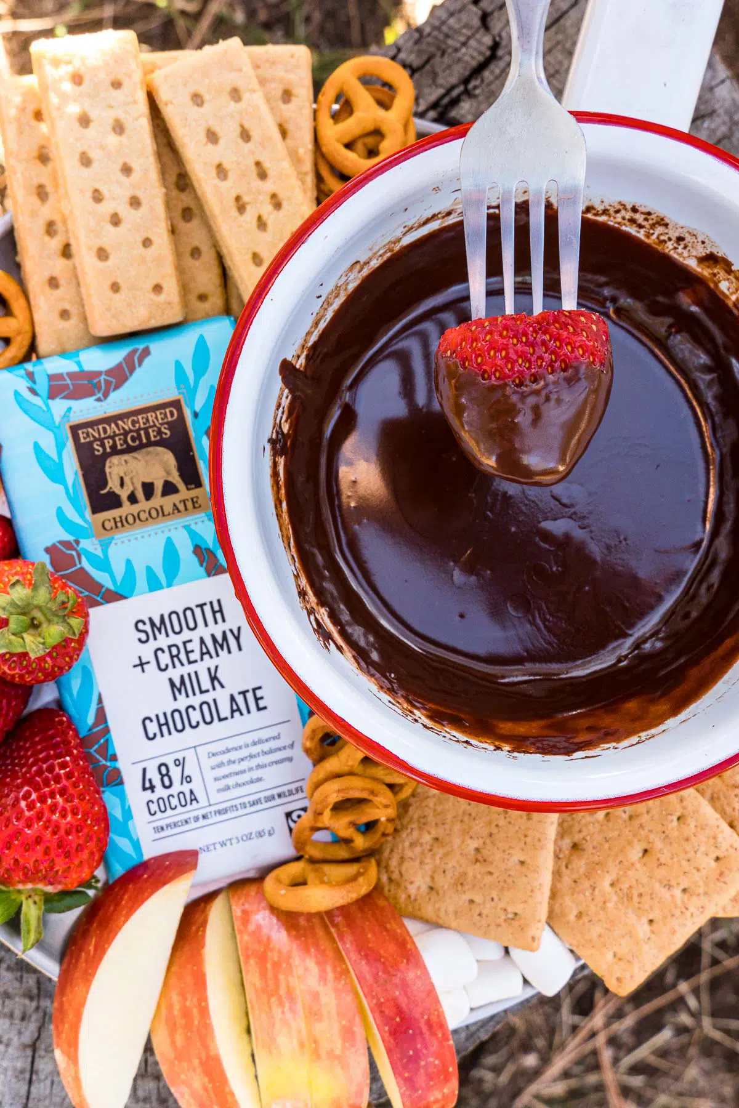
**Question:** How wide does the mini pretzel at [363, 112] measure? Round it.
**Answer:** 1 in.

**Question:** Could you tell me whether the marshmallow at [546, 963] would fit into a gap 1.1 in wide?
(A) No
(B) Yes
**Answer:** (B)

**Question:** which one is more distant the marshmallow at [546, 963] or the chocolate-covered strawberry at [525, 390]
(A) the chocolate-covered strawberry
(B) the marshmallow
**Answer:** (B)

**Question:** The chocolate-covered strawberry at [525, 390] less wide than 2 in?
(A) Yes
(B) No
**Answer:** (A)

